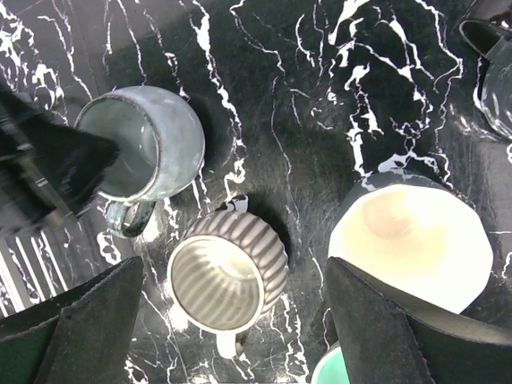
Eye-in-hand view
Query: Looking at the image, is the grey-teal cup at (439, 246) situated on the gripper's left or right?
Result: right
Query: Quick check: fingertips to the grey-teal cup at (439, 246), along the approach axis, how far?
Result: roughly 0.028 m
